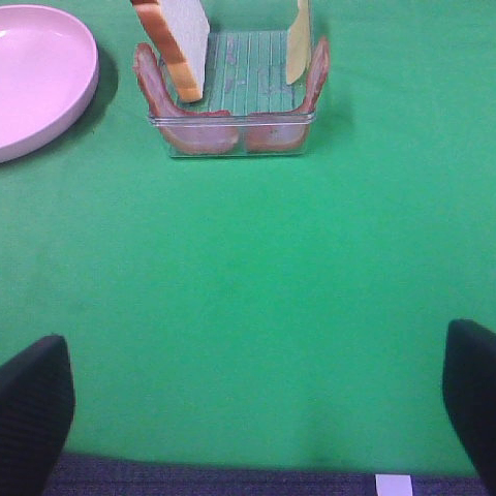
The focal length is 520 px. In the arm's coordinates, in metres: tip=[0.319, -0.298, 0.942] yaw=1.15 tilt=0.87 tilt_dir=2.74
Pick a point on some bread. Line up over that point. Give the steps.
Bread: at (175, 25)
Going straight down, the gripper lands at: (247, 455)
Gap right in the picture ~ -0.058 m
Gap up in the picture ~ 0.323 m
Picture right, in the arm's axes = (cos(yaw), sin(yaw)) = (cos(1.15), sin(1.15)) = (0.408, 0.913)
Picture up, in the arm's axes = (-sin(yaw), cos(yaw)) = (-0.913, 0.408)
Move = gap right * picture right + gap up * picture up = -0.058 * (0.408, 0.913) + 0.323 * (-0.913, 0.408) = (-0.319, 0.079) m
Goal = tip + move = (0.319, -0.298) + (-0.319, 0.079) = (0.000, -0.219) m
Length of the move = sqrt((-0.319)**2 + 0.079**2) = 0.329 m
Lined up already (within 0.02 m)? 0.329 >= 0.02, so no
